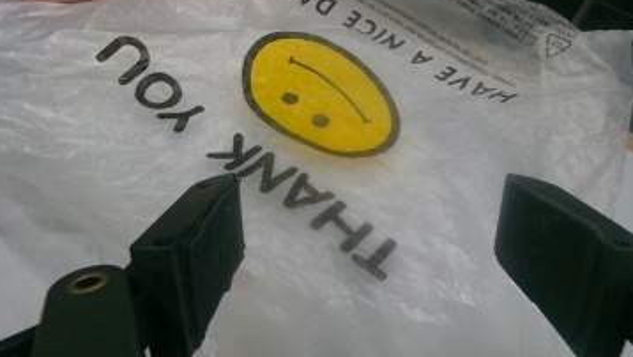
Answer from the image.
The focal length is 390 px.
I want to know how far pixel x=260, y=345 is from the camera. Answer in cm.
16.0 centimeters.
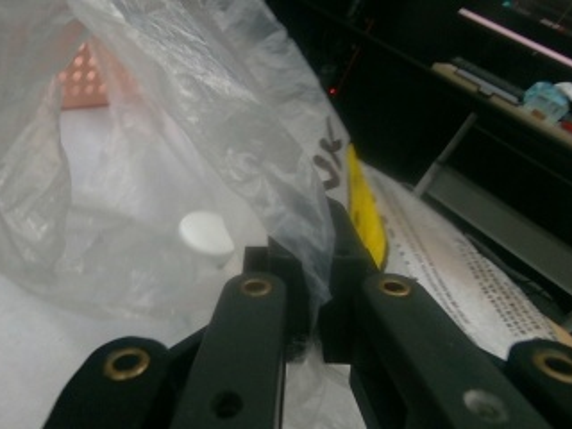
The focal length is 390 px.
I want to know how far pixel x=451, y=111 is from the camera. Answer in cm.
156.8 centimeters.
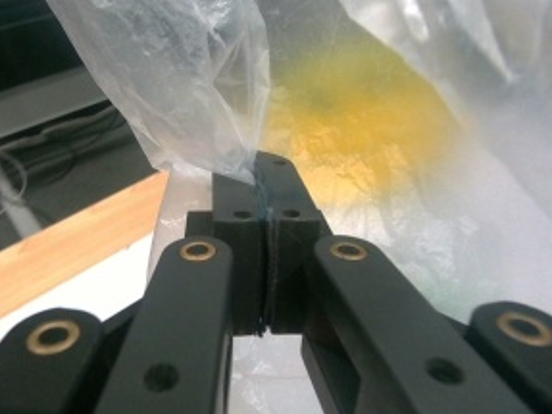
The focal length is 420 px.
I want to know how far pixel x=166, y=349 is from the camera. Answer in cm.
5.5 centimeters.
